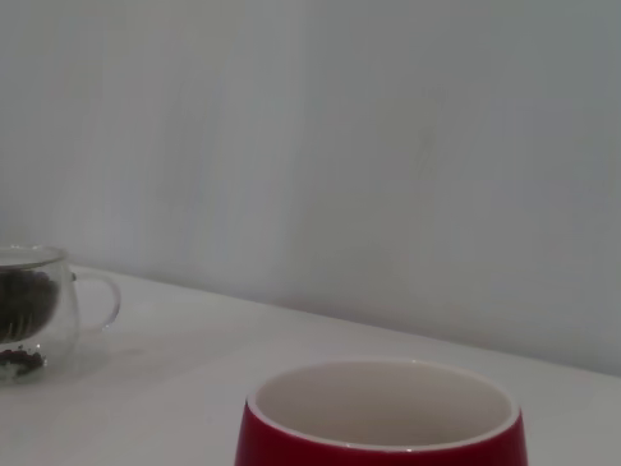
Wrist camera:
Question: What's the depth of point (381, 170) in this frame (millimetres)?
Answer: 585

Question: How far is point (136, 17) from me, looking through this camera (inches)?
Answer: 27.6

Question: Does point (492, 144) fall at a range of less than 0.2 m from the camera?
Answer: Nope.

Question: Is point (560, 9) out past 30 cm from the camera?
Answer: Yep.

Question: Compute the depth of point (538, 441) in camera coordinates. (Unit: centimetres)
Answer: 41.1

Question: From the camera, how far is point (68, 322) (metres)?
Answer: 0.523

